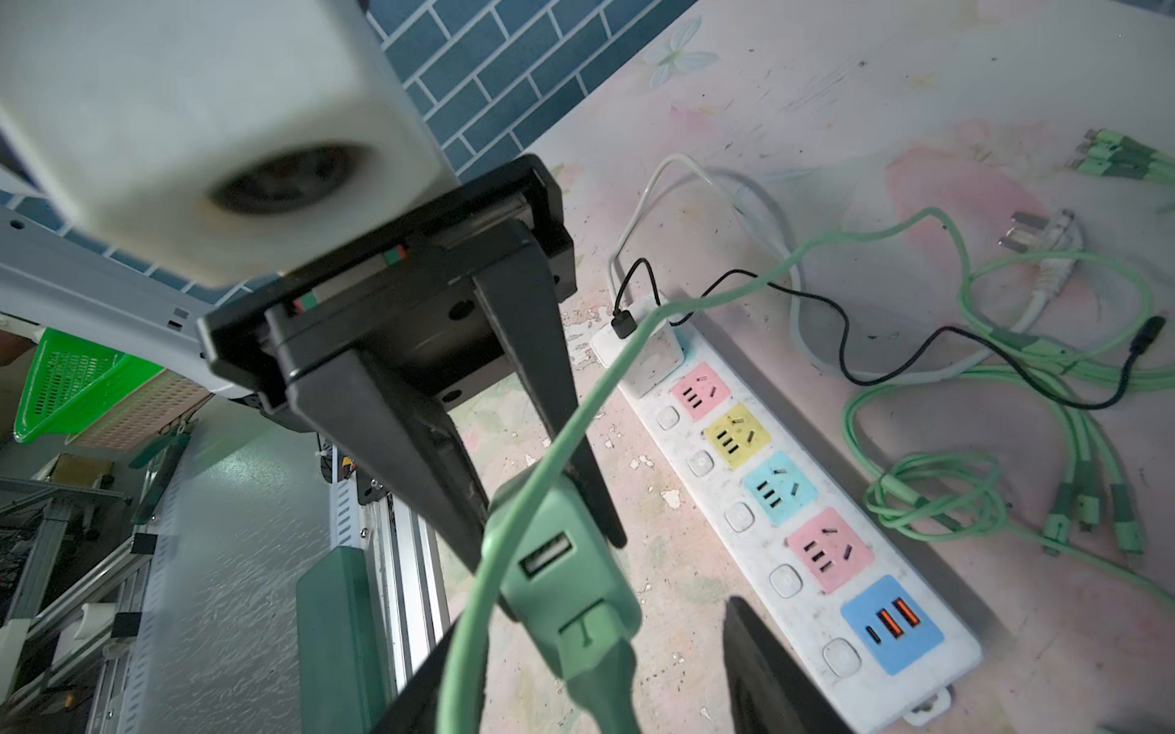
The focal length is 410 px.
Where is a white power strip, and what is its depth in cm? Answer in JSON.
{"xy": [883, 646], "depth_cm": 22.0}
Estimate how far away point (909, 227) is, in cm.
32.3
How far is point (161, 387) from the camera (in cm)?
69.3
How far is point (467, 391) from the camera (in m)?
0.157
